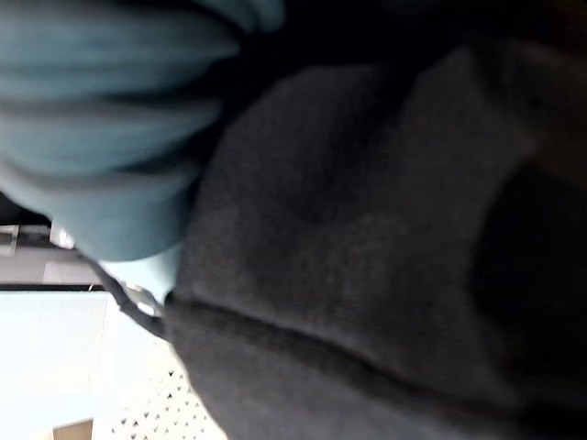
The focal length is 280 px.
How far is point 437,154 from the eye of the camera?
6.9cm

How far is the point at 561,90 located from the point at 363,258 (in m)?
0.07

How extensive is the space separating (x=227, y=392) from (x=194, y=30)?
0.10 m

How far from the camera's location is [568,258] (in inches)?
2.50

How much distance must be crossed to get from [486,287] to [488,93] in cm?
4.8

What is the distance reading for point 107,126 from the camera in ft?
0.23

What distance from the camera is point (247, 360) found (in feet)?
0.24

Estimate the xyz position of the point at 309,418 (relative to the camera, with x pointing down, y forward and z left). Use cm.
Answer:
(4.9, 7.2, -0.6)

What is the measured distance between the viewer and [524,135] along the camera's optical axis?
0.07 meters

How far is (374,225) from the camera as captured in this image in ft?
0.22

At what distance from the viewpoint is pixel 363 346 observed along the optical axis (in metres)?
0.06

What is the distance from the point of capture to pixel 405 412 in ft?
0.19

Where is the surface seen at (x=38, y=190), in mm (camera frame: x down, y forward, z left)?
(-12, 83, 75)

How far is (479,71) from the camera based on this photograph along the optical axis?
70mm

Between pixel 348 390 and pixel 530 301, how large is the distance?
4.6 cm

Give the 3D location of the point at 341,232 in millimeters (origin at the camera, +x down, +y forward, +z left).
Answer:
(0, 70, -14)

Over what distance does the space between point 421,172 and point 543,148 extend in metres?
0.03
